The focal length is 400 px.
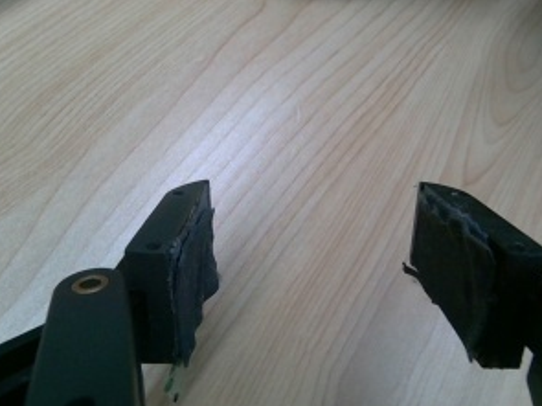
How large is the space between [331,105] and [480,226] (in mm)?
116

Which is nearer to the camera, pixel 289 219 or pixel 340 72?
pixel 289 219

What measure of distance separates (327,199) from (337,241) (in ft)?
0.058

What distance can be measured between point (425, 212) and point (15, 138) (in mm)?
137

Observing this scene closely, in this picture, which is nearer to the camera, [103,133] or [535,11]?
[103,133]

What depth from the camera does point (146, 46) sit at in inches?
6.66

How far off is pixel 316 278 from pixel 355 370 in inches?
1.33

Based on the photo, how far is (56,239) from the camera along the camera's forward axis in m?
0.130

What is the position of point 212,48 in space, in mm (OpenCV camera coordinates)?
(-26, -68, 177)

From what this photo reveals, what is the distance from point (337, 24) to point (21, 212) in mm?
165

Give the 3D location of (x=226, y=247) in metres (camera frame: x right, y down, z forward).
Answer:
(-0.016, 0.016, 0.143)

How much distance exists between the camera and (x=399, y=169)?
175 mm

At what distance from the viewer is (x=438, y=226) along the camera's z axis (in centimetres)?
8.9

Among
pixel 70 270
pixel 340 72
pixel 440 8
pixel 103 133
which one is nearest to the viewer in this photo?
pixel 70 270

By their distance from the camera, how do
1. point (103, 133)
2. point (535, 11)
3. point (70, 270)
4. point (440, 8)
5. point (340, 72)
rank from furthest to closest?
point (535, 11), point (440, 8), point (340, 72), point (103, 133), point (70, 270)

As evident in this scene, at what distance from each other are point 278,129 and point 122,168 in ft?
0.211

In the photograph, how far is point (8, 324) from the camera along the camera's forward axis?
0.118 metres

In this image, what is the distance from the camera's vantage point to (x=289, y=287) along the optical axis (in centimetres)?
14.3

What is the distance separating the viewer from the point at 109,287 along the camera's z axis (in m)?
0.067

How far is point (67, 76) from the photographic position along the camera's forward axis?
155 millimetres

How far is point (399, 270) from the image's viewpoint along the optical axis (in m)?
0.156

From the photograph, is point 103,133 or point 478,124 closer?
point 103,133

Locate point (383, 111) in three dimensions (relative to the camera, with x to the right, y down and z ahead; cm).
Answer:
(5.2, -4.3, 18.6)
